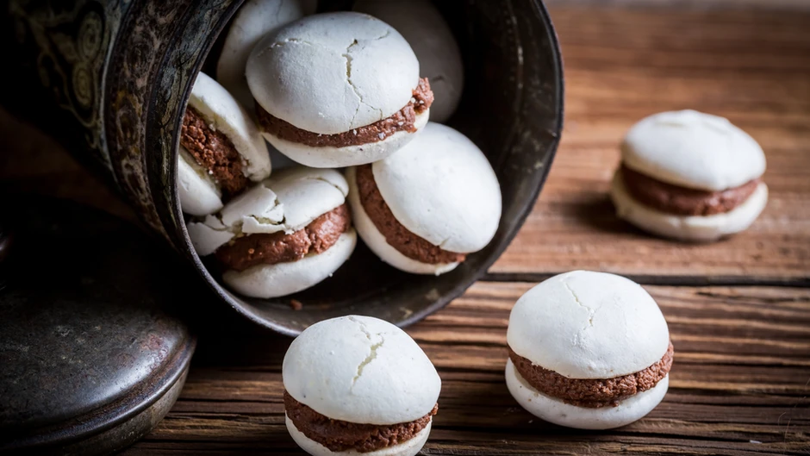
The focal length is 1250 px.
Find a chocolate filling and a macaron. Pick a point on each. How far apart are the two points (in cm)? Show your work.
Chocolate filling: at (358, 133), depth: about 30.4 cm
Macaron: at (338, 90), depth: about 29.8 cm
Difference in the image plane: about 1.1 cm
Depth difference = 30.4 - 29.8 = 0.6 cm
Total distance = sqrt(difference in the image plane^2 + depth difference^2) = sqrt(1.1^2 + 0.6^2) = 1.3 cm
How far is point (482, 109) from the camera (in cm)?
35.9
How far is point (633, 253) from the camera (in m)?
0.379
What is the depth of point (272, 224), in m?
0.307
